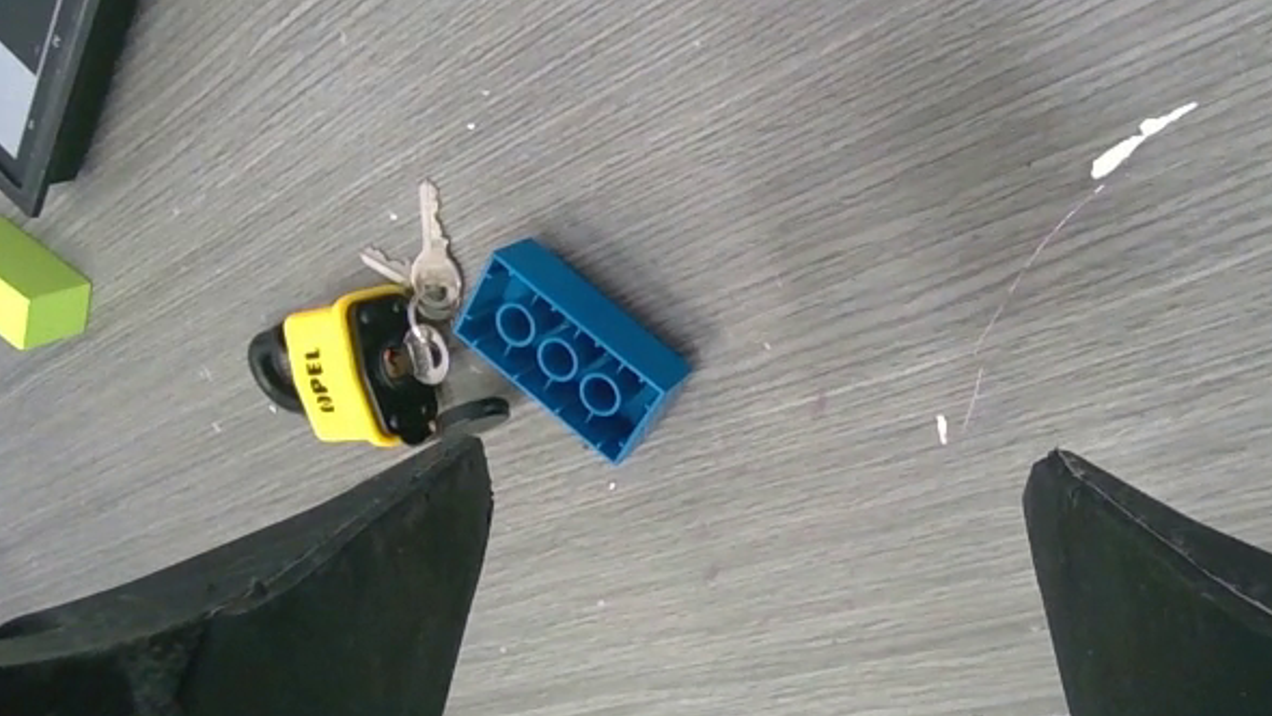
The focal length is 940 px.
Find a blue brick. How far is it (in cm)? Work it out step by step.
Location: (563, 341)
Endpoints: (529, 394), (606, 298)
Size in the image = √((606 − 529)² + (394 − 298)²) = 123 px
Actual size ≈ 3.7 cm
Distance from the camera = focal length × actual size ÷ size in the image = 940 × 3.7 ÷ 123 = 28.3 cm
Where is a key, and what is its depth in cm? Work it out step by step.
Location: (436, 277)
Endpoints: (435, 186), (435, 320)
Size in the image = 320 − 186 = 134 px
Actual size ≈ 4.2 cm
Distance from the camera = focal length × actual size ÷ size in the image = 940 × 4.2 ÷ 134 = 29.5 cm
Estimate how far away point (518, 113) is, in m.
0.271
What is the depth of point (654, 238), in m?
0.268
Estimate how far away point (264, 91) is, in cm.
30.1
